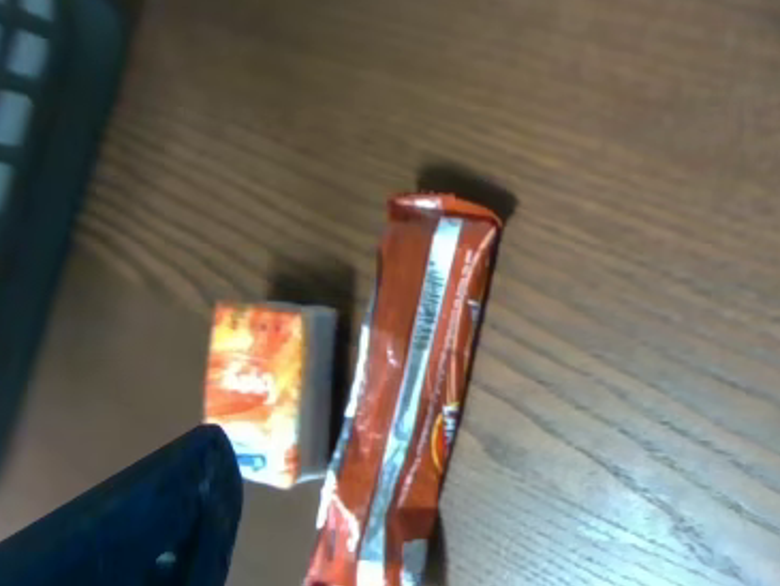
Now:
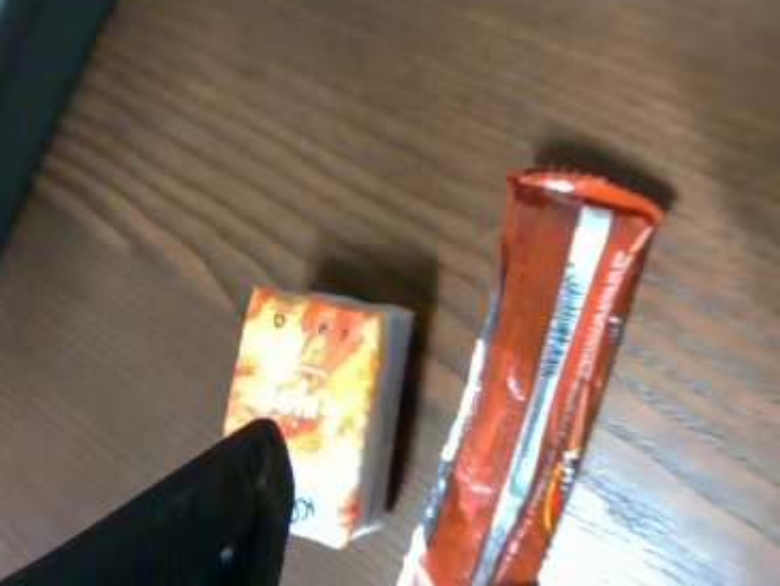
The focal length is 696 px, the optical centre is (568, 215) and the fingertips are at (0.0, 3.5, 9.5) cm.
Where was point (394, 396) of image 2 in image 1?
[325, 374]
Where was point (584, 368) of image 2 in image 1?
[450, 341]
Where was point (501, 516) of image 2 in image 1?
[389, 455]
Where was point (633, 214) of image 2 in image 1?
[480, 219]
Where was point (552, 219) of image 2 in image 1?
[416, 229]
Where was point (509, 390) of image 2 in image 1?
[389, 361]
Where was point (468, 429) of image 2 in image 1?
[363, 392]
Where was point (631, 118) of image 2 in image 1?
[481, 144]
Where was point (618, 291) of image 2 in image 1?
[472, 280]
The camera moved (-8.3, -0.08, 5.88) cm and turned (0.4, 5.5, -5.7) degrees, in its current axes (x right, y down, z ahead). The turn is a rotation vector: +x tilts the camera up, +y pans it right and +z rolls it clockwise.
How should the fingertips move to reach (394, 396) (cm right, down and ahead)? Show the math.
Same point in image 1: (325, 374)
Lens distortion: small
Corrected for the turn = (325, 374) rotated by (-0.4, -5.5, 5.7) degrees = (231, 356)
Parallax in x = 231 - 394 = -163 px
Pixels from centre = 231 - 568 = -337 px
Depth = (focal length * move right - pixels from centre * move ahead) / parallax = (696 * (-8.3) - (-337) * 5.88) / (-163) = (-5776.8 - (-1981.56)) / (-163) = -3795.24 / (-163) = 23.3 cm
Right of the camera = (x - centre x) * depth / focal length = (394 - 568) * 23.3 / 696 = -5.8 cm
Down from the camera = (y - centre y) * depth / focal length = (396 - 215) * 23.3 / 696 = 6.1 cm
From the fingertips = (right, down, depth) - fingertips = (-5.8, 6.1, 23.3) - (0.0, 3.5, 9.5) = (-5.8, 2.6, 13.8) cm
Between the fingers? no
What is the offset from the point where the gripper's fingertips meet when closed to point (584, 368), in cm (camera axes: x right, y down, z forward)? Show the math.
Same point in image 1: (450, 341)
Lens distortion: small
Corrected for the turn = (450, 341) rotated by (-0.4, -5.5, 5.7) degrees = (367, 333)
Parallax in x = 367 - 584 = -217 px
Pixels from centre = 367 - 568 = -201 px
Depth = (focal length * move right - pixels from centre * move ahead) / parallax = (696 * (-8.3) - (-201) * 5.88) / (-217) = (-5776.8 - (-1181.88)) / (-217) = -4594.92 / (-217) = 21.2 cm
Right of the camera = (x - centre x) * depth / focal length = (584 - 568) * 21.2 / 696 = 0.5 cm
Down from the camera = (y - centre y) * depth / focal length = (368 - 215) * 21.2 / 696 = 4.7 cm
From the fingertips = (right, down, depth) - fingertips = (0.5, 4.7, 21.2) - (0.0, 3.5, 9.5) = (0.5, 1.2, 11.7) cm
Between the fingers? no
